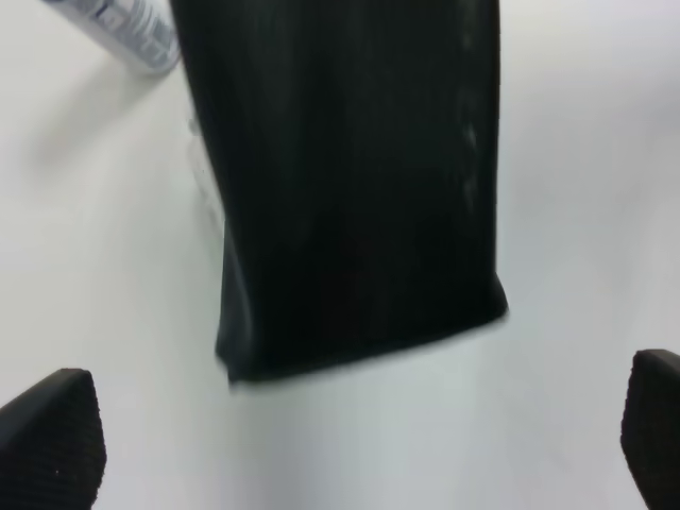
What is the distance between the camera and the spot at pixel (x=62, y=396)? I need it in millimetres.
105

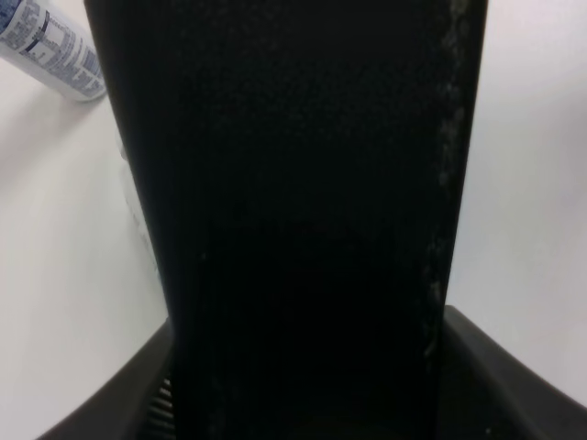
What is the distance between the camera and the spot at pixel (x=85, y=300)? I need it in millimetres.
397

